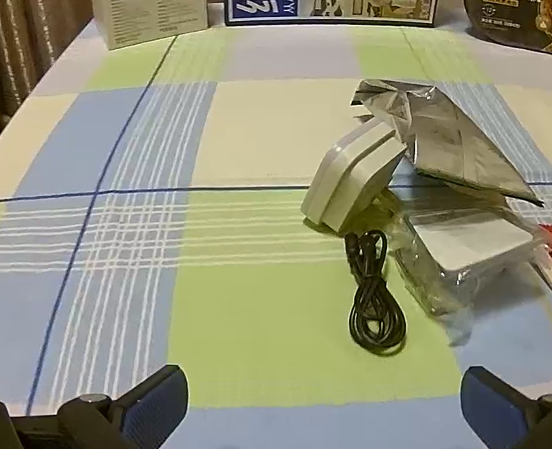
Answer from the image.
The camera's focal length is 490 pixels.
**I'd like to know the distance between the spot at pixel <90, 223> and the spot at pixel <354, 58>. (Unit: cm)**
Approx. 33.5 centimeters.

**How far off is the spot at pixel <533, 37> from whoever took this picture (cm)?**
Approx. 54.5 centimeters.

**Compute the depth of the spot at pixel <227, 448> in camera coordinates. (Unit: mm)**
Approx. 196 millimeters.

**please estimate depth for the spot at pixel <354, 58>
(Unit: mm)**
Approx. 506 millimeters.

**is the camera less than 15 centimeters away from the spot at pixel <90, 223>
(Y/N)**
N.

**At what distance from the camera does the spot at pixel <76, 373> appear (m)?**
Approx. 0.226 meters.

